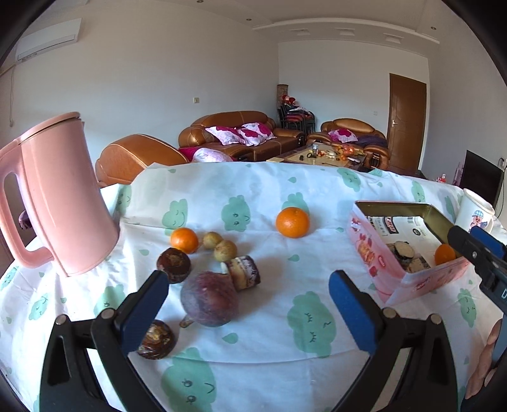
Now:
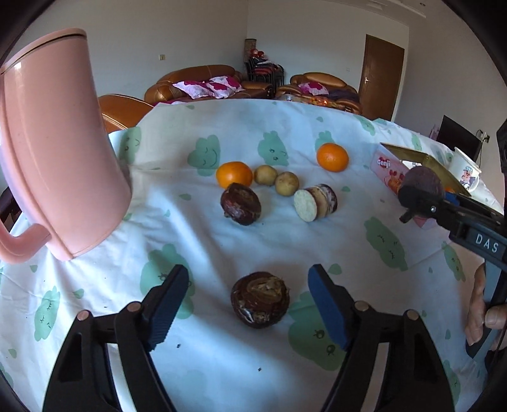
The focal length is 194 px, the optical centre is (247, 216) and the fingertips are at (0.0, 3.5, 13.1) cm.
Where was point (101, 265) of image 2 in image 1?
[80, 286]
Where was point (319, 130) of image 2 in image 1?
[289, 192]
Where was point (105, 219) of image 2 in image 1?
[92, 255]
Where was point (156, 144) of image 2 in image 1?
[140, 202]
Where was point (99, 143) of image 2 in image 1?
[90, 200]
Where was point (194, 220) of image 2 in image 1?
[140, 271]
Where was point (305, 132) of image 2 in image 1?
[274, 195]
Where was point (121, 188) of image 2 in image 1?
[107, 235]
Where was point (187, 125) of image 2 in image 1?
[166, 188]
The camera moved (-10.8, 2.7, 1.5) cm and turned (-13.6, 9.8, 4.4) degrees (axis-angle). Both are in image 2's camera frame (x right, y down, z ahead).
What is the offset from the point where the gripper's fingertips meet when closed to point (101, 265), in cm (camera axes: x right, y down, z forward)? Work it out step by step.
In image 1: (80, 286)
Lens distortion: too large to triangulate
Depth ≈ 13.8 cm
Right of the camera ≈ -13.6 cm
Down from the camera ≈ 4.5 cm
Offset = (right, down, depth) - fingertips = (-13.6, 4.5, 13.8) - (0.0, 3.5, 13.1) = (-13.6, 1.0, 0.7) cm
Would the fingertips close on that exact spot? no
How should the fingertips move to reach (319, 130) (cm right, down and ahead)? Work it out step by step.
In image 1: (289, 192)
Lens distortion: too large to triangulate
Depth ≈ 28.0 cm
Right of the camera ≈ 11.7 cm
Down from the camera ≈ -14.1 cm
Offset = (right, down, depth) - fingertips = (11.7, -14.1, 28.0) - (0.0, 3.5, 13.1) = (11.7, -17.6, 14.9) cm
Would the fingertips close on that exact spot? no
